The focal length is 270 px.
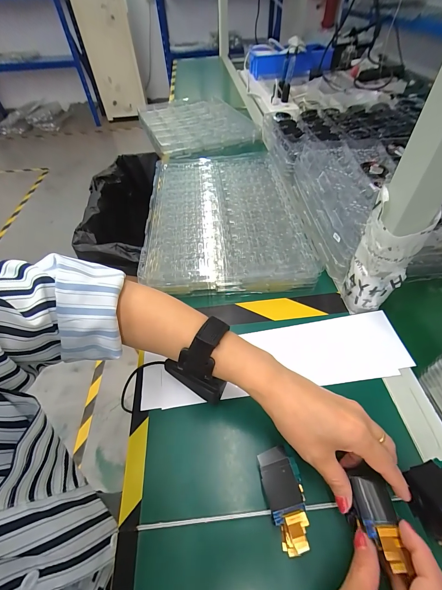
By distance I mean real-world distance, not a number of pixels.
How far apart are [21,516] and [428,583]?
0.28 m

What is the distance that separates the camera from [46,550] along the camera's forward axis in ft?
0.66

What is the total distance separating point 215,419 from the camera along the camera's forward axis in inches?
12.04

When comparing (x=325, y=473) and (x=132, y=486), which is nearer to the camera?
(x=325, y=473)

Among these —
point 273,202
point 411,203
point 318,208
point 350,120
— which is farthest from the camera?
point 350,120

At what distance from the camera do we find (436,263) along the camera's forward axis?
393 mm

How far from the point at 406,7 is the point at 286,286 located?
264.1 centimetres

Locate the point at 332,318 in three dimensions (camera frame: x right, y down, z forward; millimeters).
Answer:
(158, 34, 380)

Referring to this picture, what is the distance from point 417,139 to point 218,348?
26.6 cm

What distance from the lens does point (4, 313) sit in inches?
7.71

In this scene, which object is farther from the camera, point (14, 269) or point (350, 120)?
point (350, 120)

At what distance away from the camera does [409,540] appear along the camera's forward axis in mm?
196

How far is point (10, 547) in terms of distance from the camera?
0.18 metres

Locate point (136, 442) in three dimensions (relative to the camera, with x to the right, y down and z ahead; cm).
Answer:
(-9.3, 16.2, 29.6)

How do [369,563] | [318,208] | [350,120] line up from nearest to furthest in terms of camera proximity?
[369,563] → [318,208] → [350,120]

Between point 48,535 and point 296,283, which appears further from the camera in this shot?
point 296,283

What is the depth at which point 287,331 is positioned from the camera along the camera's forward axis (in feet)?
1.24

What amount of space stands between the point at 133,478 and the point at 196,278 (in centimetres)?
24.5

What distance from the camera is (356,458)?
0.26 m

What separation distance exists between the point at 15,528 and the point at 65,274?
0.19m

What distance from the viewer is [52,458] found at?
0.780ft

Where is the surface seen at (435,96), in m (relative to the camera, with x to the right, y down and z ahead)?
(0.177, -0.164, 0.222)

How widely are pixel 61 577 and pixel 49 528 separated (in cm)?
4.4
